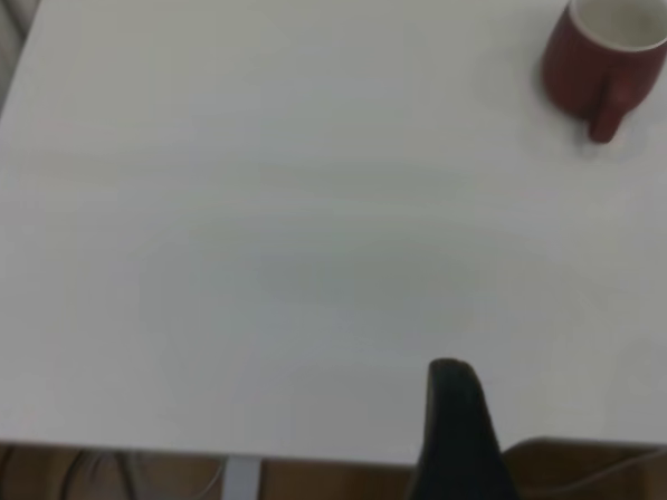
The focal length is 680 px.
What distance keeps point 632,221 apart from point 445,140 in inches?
6.51

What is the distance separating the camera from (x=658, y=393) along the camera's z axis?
19.22 inches

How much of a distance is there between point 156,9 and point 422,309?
0.393 metres

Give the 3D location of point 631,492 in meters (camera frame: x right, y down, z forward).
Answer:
(0.561, 0.458, 1.295)

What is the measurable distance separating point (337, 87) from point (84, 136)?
0.226 m

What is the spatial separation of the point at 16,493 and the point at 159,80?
1076mm

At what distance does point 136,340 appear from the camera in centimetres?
51.7

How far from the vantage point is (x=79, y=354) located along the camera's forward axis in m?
0.514

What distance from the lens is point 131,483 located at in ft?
4.477

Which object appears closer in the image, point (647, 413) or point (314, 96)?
point (647, 413)

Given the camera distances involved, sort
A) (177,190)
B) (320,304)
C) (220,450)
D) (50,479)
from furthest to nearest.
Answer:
(50,479) > (177,190) > (320,304) > (220,450)

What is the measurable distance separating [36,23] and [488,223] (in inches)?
18.31

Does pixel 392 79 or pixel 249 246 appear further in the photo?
pixel 392 79

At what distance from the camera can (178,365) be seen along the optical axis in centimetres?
50.8

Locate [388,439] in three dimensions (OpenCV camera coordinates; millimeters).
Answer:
(38, 133, 480)

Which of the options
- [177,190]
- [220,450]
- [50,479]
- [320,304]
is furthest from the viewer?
[50,479]

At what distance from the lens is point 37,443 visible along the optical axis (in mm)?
487

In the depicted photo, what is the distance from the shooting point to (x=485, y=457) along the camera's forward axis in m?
0.091

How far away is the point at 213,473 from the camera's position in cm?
136.7

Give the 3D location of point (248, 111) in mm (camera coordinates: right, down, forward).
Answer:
(-75, -124, 610)

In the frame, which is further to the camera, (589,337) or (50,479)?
(50,479)

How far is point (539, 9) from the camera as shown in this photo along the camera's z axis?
0.654 m

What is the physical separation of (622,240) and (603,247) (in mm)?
17
